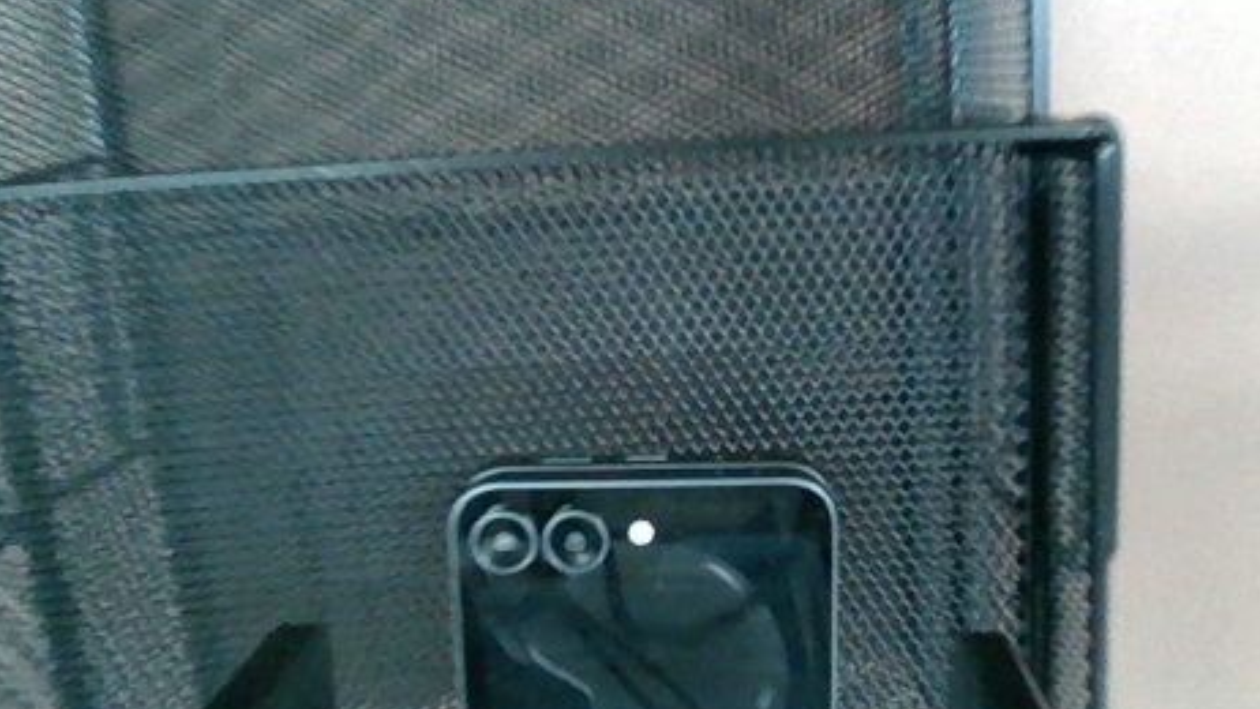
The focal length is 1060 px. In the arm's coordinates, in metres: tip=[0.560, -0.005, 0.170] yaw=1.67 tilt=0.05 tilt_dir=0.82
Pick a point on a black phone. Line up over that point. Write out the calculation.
Black phone: at (645, 604)
Going straight down, the gripper lands at: (654, 574)
Gap right in the picture ≈ -0.002 m
Gap up in the picture ≈ -0.006 m
Picture right, in the arm's axes = (cos(yaw), sin(yaw)) = (cos(1.67), sin(1.67)) = (-0.099, 0.995)
Picture up, in the arm's axes = (-sin(yaw), cos(yaw)) = (-0.995, -0.099)
Move = gap right × picture right + gap up × picture up = -0.002 × (-0.099, 0.995) + (-0.006) × (-0.995, -0.099) = (0.006, -0.001) m
Goal = tip + move = (0.560, -0.005) + (0.006, -0.001) = (0.566, -0.006) m
Distance to move = √(0.006² + (-0.001)²) = 0.006 m
Lined up before the move (within 0.02 m)? 0.006 < 0.02, so yes
